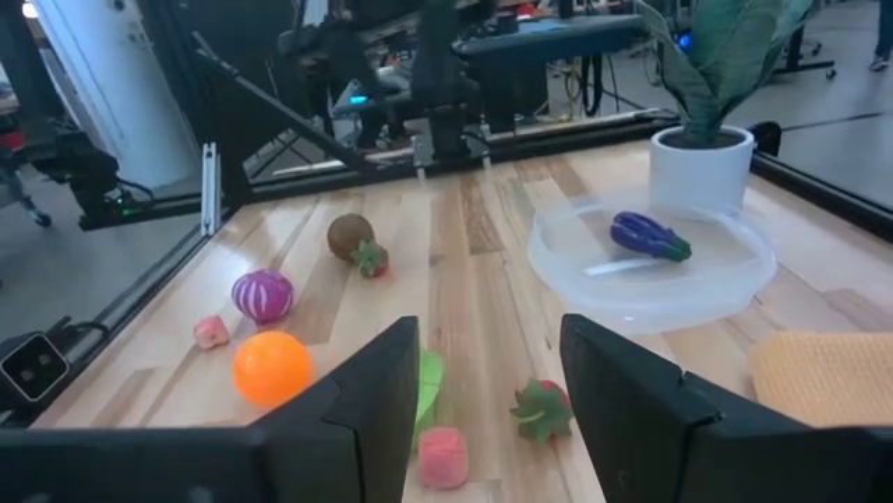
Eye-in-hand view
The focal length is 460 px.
which way from the jaws is the kiwi in the image, right or left? -> left
Tell me: which way should the gripper move sideways to avoid the magenta white-striped fruit at pixel (x=261, y=288), left or right? -> right
Would a person carrying the magenta white-striped fruit at pixel (x=261, y=288) over to the purple eggplant have to move it toward the right or the left side of the photo? -> right
